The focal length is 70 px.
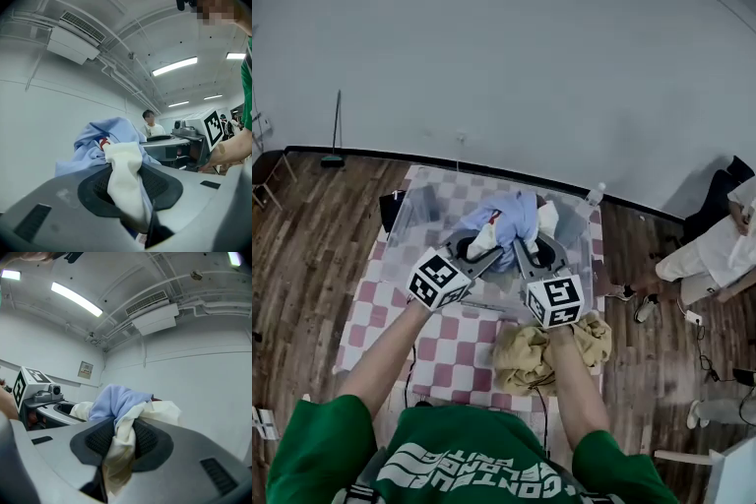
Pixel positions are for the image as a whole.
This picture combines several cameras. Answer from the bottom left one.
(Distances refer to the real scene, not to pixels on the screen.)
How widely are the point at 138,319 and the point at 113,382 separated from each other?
1.791 m

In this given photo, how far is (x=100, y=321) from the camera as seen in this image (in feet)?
6.022

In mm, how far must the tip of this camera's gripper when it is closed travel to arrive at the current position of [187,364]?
1581

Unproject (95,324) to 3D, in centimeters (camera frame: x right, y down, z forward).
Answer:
(-93.8, -167.8, 191.3)

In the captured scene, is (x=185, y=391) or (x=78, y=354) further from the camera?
(x=78, y=354)

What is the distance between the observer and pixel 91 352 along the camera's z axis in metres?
2.529

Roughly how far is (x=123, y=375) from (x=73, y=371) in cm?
159.6

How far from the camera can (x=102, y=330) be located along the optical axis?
216.3 cm

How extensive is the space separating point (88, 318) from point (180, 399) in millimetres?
2992

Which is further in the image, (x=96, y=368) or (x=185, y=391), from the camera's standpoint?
(x=96, y=368)

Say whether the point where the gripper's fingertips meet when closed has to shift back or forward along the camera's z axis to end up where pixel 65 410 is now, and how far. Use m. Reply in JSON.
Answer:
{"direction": "forward", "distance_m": 0.023}

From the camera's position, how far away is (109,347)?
8.926 feet

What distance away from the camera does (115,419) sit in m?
0.098

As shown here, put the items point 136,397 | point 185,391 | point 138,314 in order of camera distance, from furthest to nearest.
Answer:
point 138,314
point 185,391
point 136,397

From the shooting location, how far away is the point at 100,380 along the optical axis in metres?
2.796

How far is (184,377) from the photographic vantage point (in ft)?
3.763

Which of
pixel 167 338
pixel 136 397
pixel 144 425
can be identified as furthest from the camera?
pixel 167 338

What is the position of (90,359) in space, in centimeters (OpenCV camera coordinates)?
(-129.3, -67.8, 250.4)

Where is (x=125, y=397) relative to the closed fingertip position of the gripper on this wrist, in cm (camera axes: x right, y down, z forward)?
(1.0, -2.7, 0.3)

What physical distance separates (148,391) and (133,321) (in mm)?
1568

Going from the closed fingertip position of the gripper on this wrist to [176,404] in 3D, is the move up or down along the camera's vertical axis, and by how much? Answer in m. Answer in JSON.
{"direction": "down", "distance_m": 0.405}

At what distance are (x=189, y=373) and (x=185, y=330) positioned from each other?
101.7cm

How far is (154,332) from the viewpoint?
1.781 m

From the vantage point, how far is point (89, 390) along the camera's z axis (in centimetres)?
249.0

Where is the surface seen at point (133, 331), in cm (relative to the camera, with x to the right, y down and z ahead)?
(25.6, -152.1, 220.7)

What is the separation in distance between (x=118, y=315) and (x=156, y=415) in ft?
7.962

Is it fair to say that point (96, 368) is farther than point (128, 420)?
Yes
